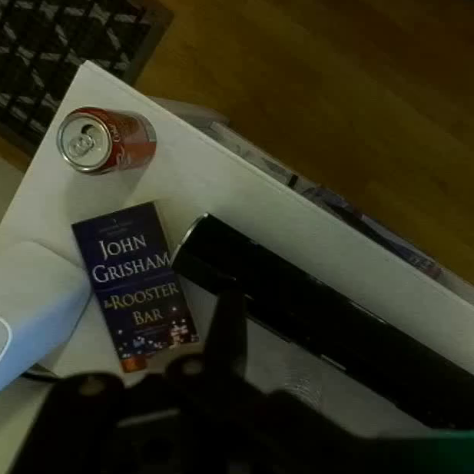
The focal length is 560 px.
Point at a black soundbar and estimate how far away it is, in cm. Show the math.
Position in the image: (220, 259)
Edge pixels: (346, 372), (379, 317)
Span in the image = √((379 - 346)² + (372 - 317)²) = 64 px
Actual span ≈ 7.0 cm
Distance from the camera = focal length × actual span / span in the image = 560 × 7.0 / 64 = 61.2 cm
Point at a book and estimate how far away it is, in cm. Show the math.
Position in the image: (122, 242)
Edge pixels: (112, 213), (157, 350)
Span in the image = √((157 - 112)² + (350 - 213)²) = 144 px
Actual span ≈ 17.2 cm
Distance from the camera = focal length × actual span / span in the image = 560 × 17.2 / 144 = 66.9 cm
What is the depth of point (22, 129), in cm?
139.4
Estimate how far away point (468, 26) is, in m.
1.128
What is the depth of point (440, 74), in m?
1.154
